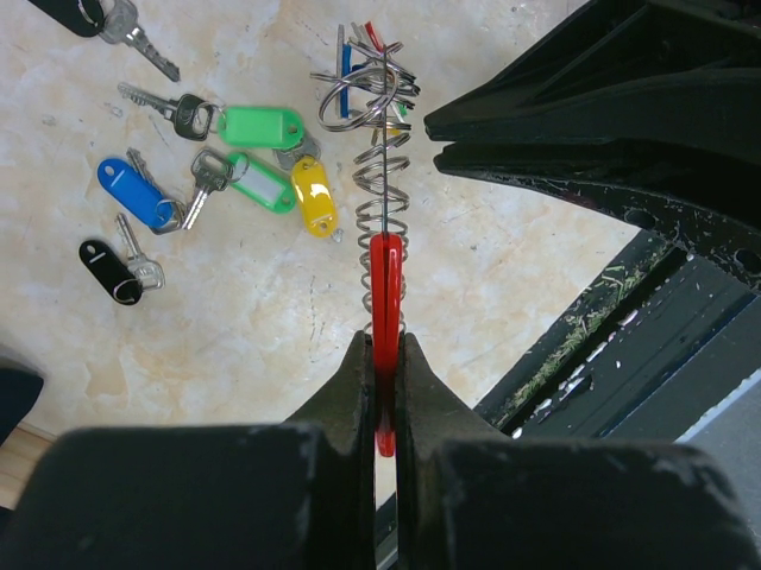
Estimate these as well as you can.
Is the yellow key seen at x=307, y=177's pixel column index in the image lower than the blue key seen at x=120, y=181's?
(1) yes
(2) no
2
When the wrist drifts left in the image from above the silver key seen at x=144, y=267, is it going away from or toward the yellow key seen at x=307, y=177?
(1) toward
(2) away from
2
If paper is unrolled rightward across the image from beyond both, which of the blue key seen at x=120, y=181 or the green key seen at x=250, y=127 vanishes under it first?
(1) the blue key
(2) the green key
1
In standard image coordinates, where y grows downward, which of the yellow key seen at x=307, y=177 or the silver key seen at x=144, y=267 has the smaller y value?
(1) the silver key
(2) the yellow key
2
